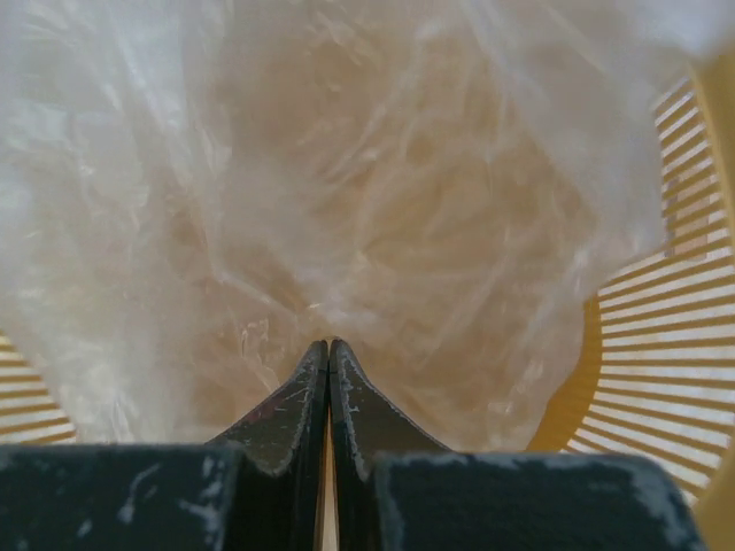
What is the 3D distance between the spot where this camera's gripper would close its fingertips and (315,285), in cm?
4.5

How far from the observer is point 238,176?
196 millimetres

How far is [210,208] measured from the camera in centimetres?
19.3

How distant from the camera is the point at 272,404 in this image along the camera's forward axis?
0.306ft

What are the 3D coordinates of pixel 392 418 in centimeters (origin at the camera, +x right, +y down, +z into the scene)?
(0.4, 2.5, 8.8)

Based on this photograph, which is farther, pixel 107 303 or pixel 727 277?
pixel 107 303

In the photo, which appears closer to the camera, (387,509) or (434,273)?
(387,509)

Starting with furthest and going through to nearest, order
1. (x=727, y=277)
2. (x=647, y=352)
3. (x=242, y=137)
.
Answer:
(x=242, y=137) → (x=647, y=352) → (x=727, y=277)

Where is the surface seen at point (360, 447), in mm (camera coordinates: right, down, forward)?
(-1, 25, 73)

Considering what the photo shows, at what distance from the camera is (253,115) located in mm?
200

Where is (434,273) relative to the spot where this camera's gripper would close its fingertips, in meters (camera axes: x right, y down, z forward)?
(0.037, -0.022, 0.040)

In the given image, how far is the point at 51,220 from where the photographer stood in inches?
7.33

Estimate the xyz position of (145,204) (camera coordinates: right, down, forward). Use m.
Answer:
(-0.090, -0.028, 0.195)

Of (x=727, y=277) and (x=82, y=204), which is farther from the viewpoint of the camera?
(x=82, y=204)

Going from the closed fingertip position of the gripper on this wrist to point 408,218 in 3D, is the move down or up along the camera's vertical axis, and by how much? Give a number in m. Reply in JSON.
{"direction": "up", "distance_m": 0.043}

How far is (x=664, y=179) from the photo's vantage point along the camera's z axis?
166mm

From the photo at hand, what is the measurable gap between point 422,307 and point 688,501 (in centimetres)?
9.7

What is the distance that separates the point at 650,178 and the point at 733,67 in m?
0.040

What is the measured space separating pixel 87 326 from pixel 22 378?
2.8 centimetres

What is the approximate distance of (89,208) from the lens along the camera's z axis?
19.2 cm

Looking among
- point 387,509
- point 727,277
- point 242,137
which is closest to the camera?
point 387,509

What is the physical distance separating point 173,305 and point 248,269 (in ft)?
0.108

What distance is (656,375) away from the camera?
17.0 cm

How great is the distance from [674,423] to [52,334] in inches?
8.46

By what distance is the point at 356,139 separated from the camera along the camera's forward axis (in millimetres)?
199

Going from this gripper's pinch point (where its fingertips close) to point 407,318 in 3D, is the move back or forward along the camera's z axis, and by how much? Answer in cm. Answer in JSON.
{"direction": "forward", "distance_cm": 4.0}
